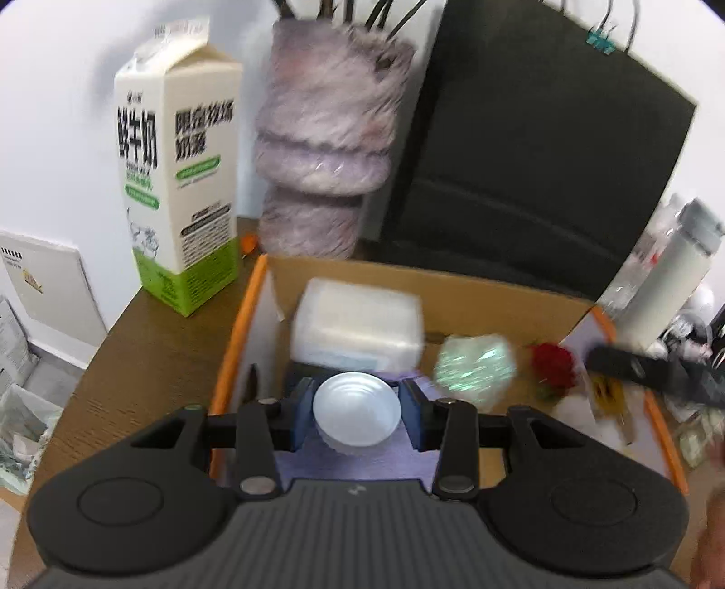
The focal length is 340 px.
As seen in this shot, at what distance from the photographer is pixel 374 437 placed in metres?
0.15

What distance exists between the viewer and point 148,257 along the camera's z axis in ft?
0.79

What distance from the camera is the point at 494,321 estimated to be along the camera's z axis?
0.29 metres

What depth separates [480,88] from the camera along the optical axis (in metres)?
0.21

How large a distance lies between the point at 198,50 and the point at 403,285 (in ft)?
0.74

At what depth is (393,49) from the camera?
0.20m

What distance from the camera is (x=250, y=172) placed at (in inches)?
14.72

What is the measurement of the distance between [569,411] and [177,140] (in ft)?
1.11

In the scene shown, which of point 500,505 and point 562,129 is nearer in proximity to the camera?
point 500,505

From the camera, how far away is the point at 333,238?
0.33 meters

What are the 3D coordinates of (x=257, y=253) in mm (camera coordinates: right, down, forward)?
(-107, -52, 344)

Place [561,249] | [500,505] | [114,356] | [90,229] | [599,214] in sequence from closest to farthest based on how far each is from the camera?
[500,505]
[114,356]
[599,214]
[561,249]
[90,229]

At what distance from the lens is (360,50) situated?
19.5cm

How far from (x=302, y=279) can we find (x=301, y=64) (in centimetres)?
16.8

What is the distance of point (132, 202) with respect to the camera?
0.690 ft

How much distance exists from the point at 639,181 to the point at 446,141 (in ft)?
0.66

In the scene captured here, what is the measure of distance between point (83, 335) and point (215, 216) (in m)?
0.77

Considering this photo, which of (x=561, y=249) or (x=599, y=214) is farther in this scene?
(x=561, y=249)

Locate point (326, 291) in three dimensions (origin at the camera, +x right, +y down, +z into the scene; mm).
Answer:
(-23, -8, 237)

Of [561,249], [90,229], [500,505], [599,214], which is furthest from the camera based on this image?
[90,229]

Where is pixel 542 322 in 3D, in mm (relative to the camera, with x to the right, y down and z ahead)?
(181, 20, 301)

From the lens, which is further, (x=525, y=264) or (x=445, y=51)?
(x=525, y=264)

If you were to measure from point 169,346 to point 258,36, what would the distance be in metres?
0.34
